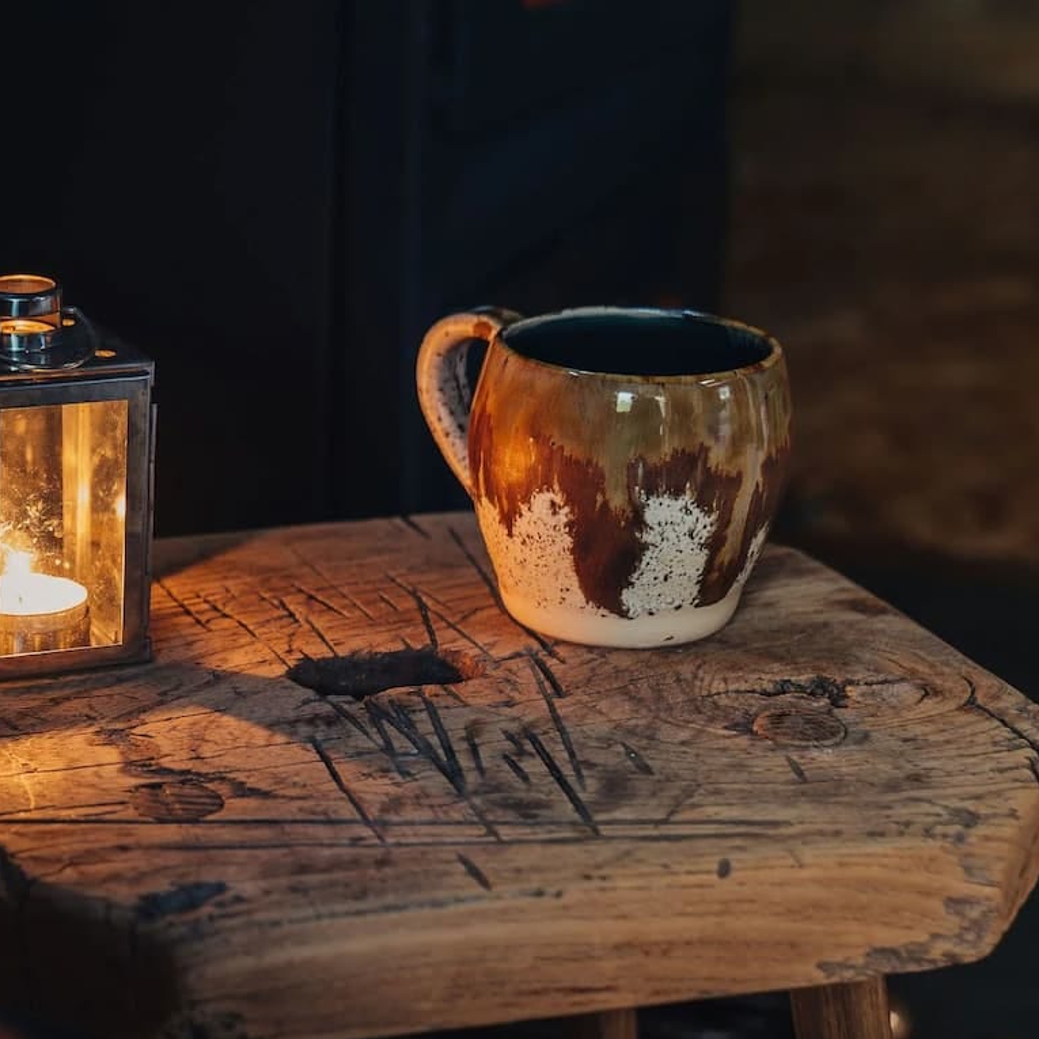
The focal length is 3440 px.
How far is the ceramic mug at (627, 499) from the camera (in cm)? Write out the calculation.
Opposite edges: (423, 417), (792, 417)
True size ~ 11.3 cm
Size in the image = 792 - 423 = 369 px
Distance = focal length * true size / size in the image = 3440 * 11.3 / 369 = 105.3 cm
